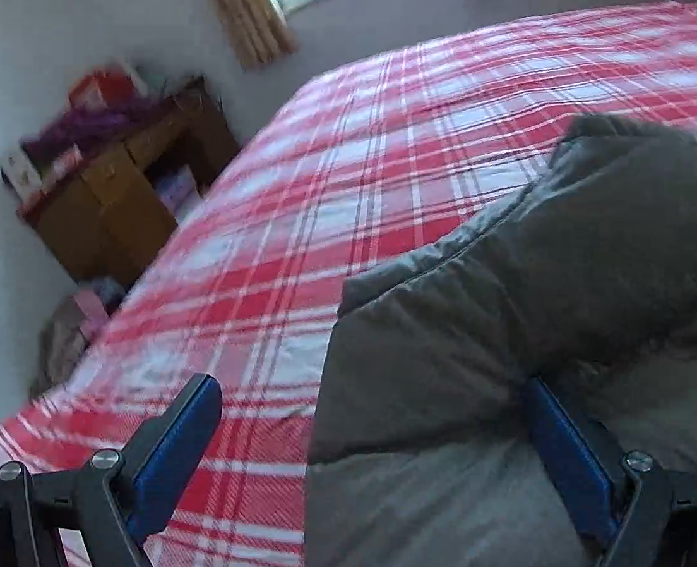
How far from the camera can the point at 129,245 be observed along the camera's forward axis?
1.389 m

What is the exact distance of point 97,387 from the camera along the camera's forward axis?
0.347 metres

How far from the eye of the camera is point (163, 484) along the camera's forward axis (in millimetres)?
77

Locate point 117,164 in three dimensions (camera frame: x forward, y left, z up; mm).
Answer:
(1345, 963, 476)

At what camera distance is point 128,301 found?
1.566 feet

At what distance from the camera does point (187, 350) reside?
32.4 cm

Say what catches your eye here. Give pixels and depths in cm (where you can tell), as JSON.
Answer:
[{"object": "wooden desk", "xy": [114, 200], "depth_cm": 132.4}, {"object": "grey padded jacket", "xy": [588, 339]}]

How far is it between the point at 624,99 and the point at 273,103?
6.574 ft

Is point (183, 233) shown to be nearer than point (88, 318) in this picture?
Yes

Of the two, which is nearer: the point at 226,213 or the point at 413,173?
the point at 413,173

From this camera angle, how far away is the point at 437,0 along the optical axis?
147.5cm

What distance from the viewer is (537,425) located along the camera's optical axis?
0.338 feet

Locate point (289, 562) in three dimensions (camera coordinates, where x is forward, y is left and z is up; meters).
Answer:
(0.160, 0.032, -0.144)

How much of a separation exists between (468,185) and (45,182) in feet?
5.093

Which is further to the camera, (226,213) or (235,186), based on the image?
(235,186)

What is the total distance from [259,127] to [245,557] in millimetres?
2277

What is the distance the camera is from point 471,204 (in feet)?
1.027

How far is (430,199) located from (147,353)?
316 millimetres
